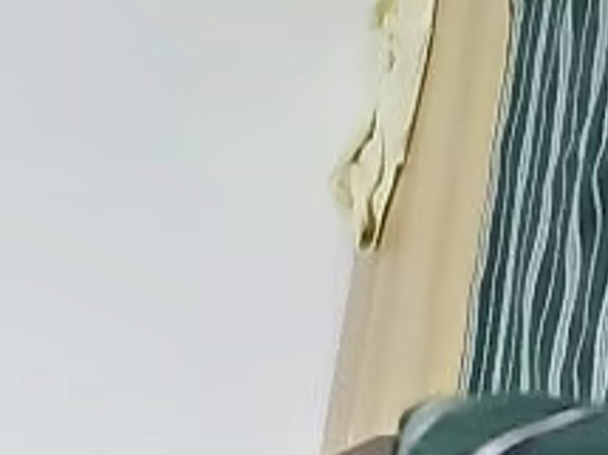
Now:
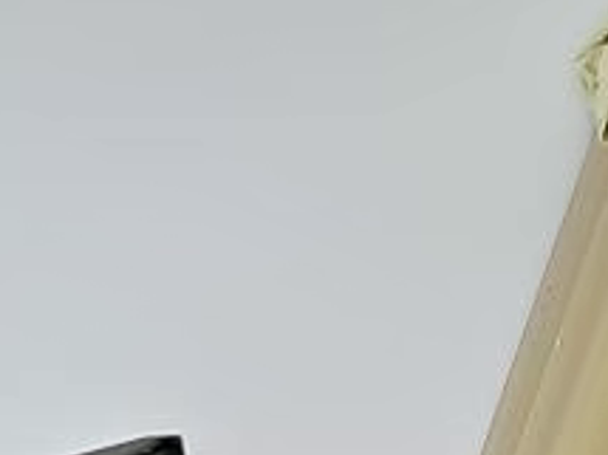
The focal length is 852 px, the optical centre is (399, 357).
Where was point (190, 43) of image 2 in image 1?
out of view
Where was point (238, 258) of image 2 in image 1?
[17, 412]
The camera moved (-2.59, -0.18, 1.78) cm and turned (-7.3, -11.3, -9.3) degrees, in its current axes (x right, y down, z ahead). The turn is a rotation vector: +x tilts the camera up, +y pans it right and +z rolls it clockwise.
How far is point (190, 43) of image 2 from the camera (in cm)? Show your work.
Same point in image 1: out of view, so can't triangulate
Estimated depth ≈ 63.1 cm
